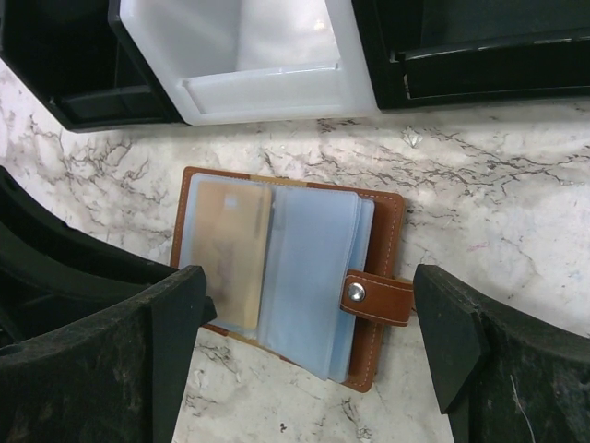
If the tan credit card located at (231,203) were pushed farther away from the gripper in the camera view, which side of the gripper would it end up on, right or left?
left
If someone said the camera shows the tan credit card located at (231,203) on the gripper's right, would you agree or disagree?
disagree
